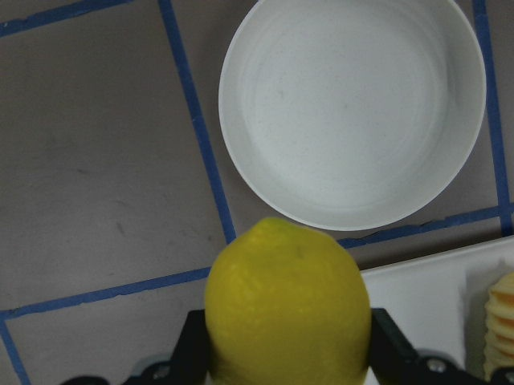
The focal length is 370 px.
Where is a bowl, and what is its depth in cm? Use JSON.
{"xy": [352, 99], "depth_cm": 29.9}
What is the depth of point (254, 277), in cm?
12.8
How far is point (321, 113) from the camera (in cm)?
30.1
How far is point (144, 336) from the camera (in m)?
0.356
